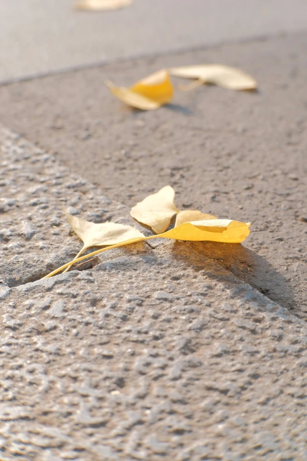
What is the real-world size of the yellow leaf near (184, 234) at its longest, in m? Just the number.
0.088

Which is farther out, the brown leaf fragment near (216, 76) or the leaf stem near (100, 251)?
brown leaf fragment

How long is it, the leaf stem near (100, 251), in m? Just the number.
0.051

